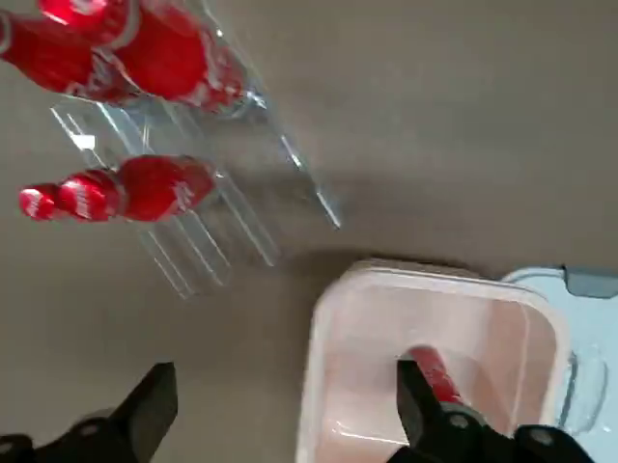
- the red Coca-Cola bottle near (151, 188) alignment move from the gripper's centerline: Left: 0.106 metres, up: 0.073 metres
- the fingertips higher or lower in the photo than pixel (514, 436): Higher
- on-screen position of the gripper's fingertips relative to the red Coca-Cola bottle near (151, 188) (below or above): Below
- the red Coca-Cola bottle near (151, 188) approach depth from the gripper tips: 0.120 metres
